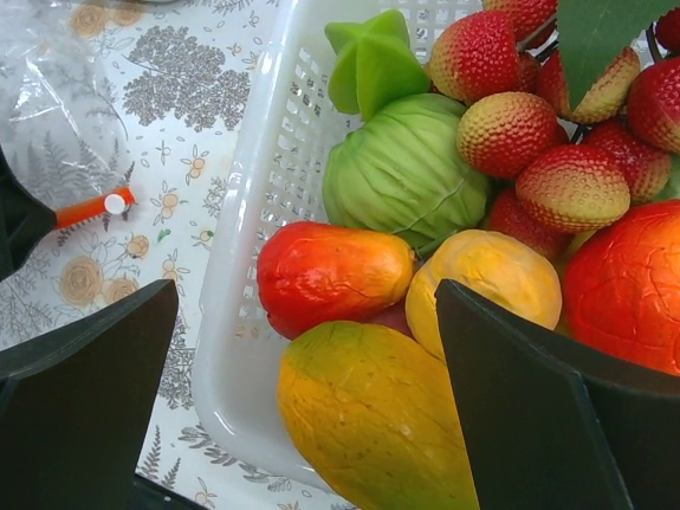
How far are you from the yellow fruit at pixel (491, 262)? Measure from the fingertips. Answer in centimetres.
approx. 7.4 cm
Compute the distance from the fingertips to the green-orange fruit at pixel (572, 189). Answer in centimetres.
approx. 10.8 cm
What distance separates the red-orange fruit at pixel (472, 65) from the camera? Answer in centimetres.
approx. 19.6 cm
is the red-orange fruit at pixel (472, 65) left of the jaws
no
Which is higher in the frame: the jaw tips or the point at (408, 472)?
the jaw tips
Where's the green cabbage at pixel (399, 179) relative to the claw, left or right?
right
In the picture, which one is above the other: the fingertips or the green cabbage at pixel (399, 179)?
the green cabbage at pixel (399, 179)
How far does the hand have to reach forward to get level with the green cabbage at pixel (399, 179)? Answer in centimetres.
approx. 7.9 cm
